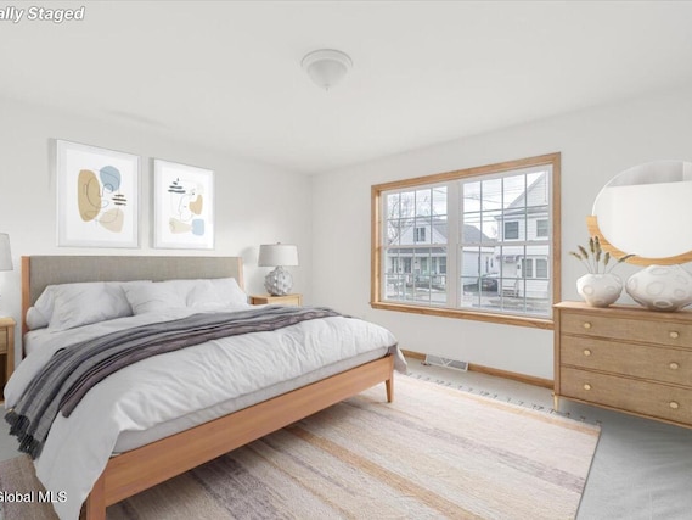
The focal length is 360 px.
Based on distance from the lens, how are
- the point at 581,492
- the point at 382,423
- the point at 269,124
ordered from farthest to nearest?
the point at 269,124 > the point at 382,423 > the point at 581,492

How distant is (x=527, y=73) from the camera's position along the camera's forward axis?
2541 millimetres

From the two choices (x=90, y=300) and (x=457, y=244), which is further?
(x=457, y=244)

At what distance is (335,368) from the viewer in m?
2.44

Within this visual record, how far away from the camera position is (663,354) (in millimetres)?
2399

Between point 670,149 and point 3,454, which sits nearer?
point 3,454

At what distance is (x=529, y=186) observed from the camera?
3.60 m

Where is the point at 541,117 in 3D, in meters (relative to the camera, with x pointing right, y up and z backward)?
(1.76, 1.28, -3.35)

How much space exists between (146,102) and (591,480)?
12.9ft

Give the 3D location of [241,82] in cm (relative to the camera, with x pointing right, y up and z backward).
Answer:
(-76, 128, -260)

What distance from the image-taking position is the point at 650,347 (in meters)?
2.44

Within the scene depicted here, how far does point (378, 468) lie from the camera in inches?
78.9

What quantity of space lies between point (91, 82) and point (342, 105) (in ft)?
6.11

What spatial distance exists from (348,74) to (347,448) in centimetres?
244

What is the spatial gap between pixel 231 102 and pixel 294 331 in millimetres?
1946

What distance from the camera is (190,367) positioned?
1.70 m

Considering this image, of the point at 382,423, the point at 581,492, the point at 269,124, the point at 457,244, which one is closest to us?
the point at 581,492

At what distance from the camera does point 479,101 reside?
2980mm

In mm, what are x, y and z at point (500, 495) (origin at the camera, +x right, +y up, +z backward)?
(753, -1149, -1811)

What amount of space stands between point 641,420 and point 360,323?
2119 millimetres

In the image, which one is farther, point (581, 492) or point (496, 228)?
point (496, 228)

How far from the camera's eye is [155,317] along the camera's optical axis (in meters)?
2.58

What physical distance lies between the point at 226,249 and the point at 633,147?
4032 mm
